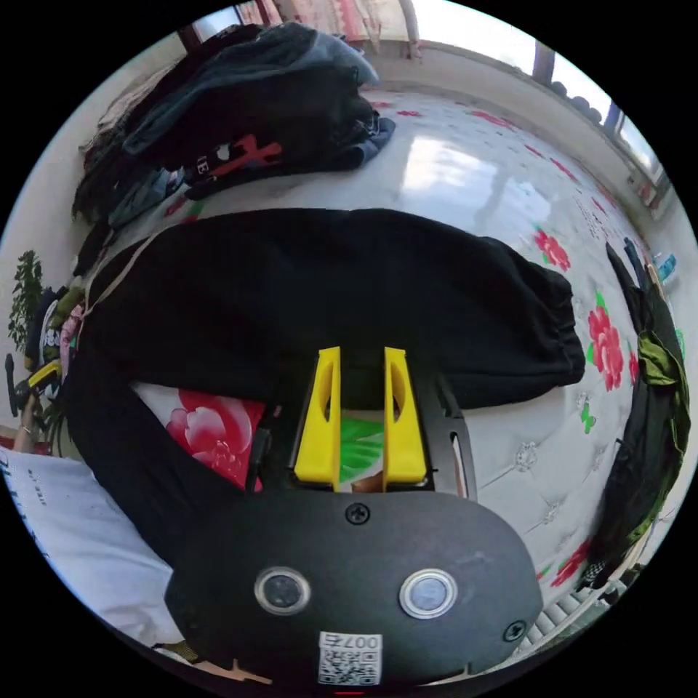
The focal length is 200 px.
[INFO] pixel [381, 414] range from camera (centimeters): 18.2
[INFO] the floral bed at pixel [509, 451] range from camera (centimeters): 16.1
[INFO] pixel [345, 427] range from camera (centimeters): 18.1
